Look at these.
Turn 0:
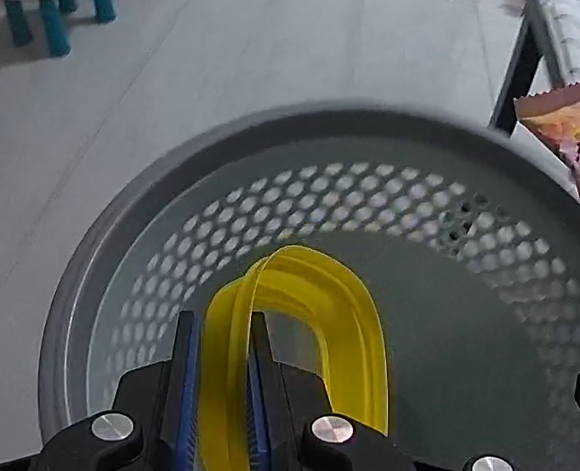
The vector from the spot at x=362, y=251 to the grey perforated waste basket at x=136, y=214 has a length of 16 cm.
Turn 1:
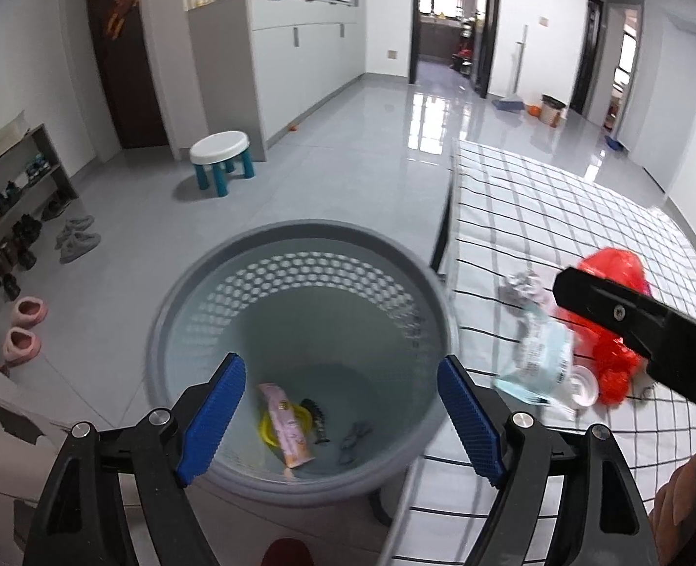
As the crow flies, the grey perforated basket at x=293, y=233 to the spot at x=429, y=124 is 188 cm.
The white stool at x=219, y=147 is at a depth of 106 cm.
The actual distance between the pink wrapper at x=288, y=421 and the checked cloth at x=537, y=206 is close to 49 cm.
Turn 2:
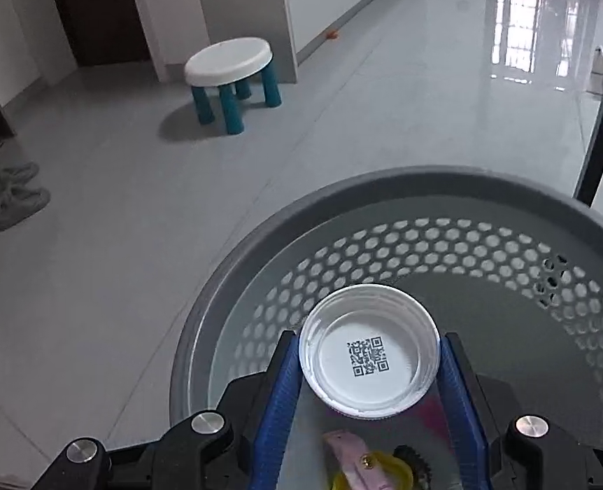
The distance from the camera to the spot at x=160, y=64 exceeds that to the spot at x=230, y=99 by 40 cm.
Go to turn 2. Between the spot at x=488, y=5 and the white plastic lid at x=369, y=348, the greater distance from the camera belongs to the spot at x=488, y=5.
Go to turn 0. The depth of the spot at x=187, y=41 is 112 cm.
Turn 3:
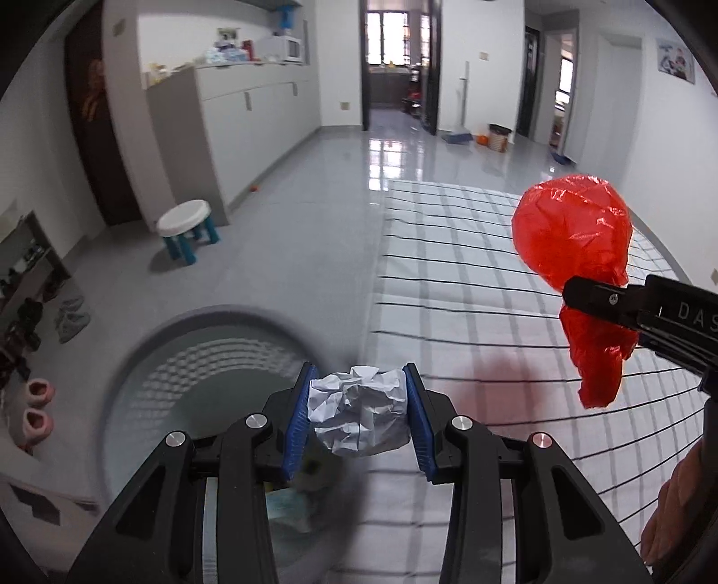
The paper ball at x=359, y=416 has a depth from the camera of 9 cm.
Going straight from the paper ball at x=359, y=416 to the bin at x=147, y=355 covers 26 cm.
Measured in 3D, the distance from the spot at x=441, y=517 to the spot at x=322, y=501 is 26 cm.
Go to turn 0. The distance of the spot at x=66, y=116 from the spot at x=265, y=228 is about 80 cm.
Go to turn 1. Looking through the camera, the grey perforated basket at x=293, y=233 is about 32 cm away.
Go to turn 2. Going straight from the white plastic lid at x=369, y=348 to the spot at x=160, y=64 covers 172 cm.
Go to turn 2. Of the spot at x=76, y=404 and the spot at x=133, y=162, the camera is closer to the spot at x=76, y=404.
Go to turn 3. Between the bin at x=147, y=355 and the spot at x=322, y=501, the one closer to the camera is the bin at x=147, y=355.
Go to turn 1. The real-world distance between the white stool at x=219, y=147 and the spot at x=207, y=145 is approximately 9 cm.
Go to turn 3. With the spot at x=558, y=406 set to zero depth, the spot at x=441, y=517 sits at -5 cm.
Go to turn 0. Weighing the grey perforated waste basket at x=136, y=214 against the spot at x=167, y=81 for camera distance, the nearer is the grey perforated waste basket at x=136, y=214.
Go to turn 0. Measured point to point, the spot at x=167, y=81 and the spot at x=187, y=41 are 16 cm apart.
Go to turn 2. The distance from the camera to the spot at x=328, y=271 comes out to 30 cm.
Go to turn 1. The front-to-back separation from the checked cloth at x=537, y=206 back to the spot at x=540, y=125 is 172 cm.
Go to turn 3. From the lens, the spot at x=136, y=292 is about 96 cm away.
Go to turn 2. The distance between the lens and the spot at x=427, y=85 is 128 cm.
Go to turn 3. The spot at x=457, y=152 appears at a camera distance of 218 cm.
